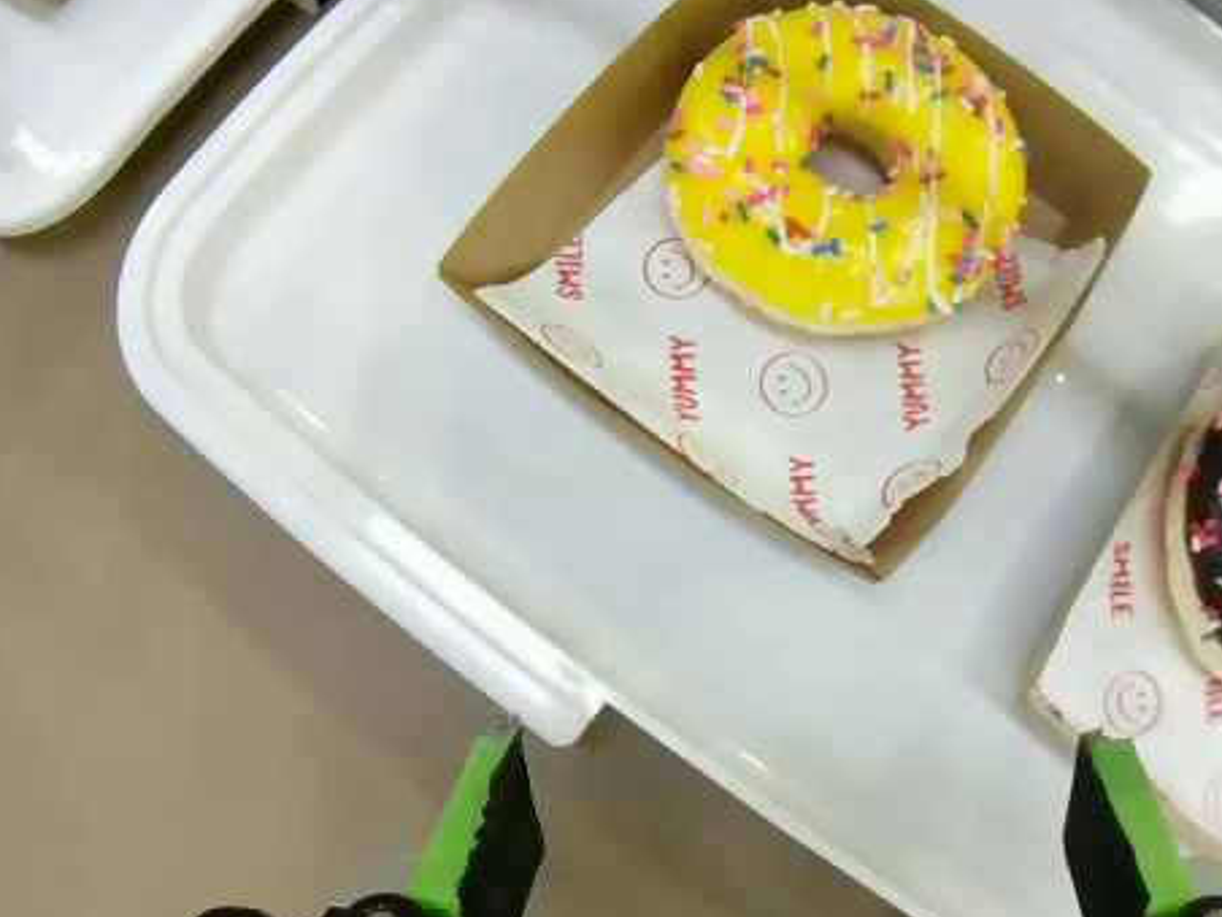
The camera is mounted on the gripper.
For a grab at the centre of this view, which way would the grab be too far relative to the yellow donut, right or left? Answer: left
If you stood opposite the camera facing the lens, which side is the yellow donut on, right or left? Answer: left
